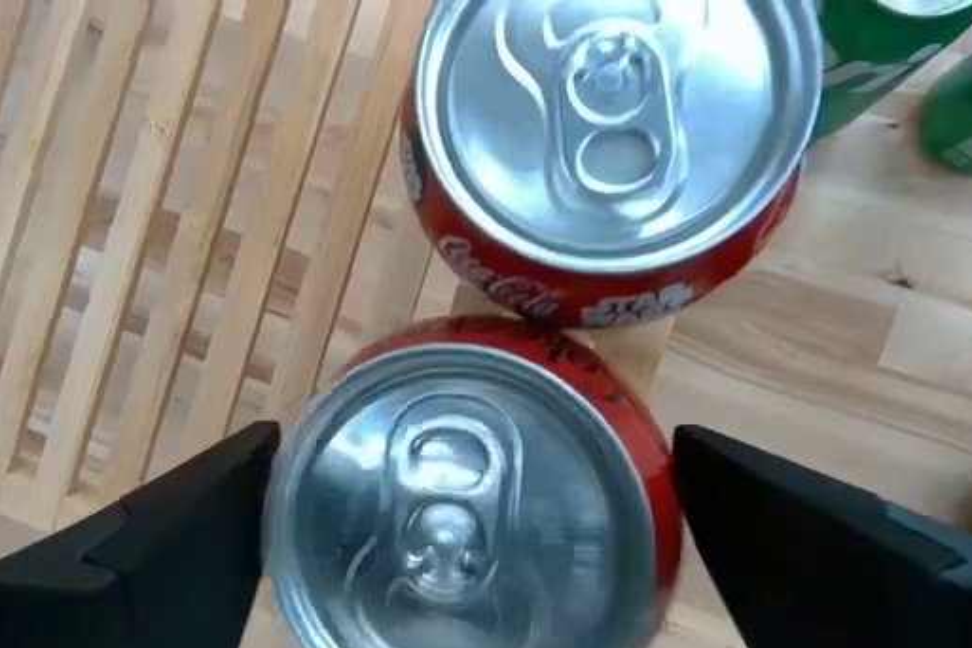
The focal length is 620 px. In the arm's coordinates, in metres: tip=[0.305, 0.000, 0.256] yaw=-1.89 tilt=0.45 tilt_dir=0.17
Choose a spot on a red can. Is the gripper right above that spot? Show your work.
Red can: at (461, 512)
Spot straight below the gripper: (493, 445)
Offset right in the image: about -0.002 m
Offset up in the image: about -0.007 m
Image right, in the arm's axes = (cos(yaw), sin(yaw)) = (cos(-1.89), sin(-1.89)) = (-0.314, -0.949)
Image up, in the arm's axes = (-sin(yaw), cos(yaw)) = (0.949, -0.314)
Move = offset right * image right + offset up * image up = -0.002 * (-0.314, -0.949) + (-0.007) * (0.949, -0.314) = (-0.006, 0.004) m
Target = tip + move = (0.305, 0.000) + (-0.006, 0.004) = (0.299, 0.004) m
Distance to move = sqrt((-0.006)^2 + 0.004^2) = 0.007 m
Lined up (within 0.02 m)? 0.007 < 0.02, so yes
